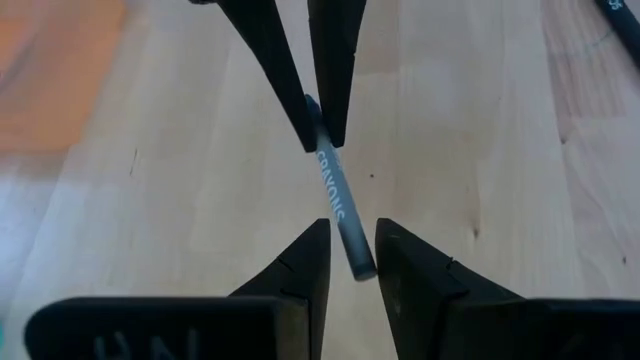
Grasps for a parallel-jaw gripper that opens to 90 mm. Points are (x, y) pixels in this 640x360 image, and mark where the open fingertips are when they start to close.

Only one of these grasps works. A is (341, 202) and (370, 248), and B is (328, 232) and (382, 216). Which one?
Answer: B

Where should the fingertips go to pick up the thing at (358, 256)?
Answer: [[320, 237], [391, 212]]

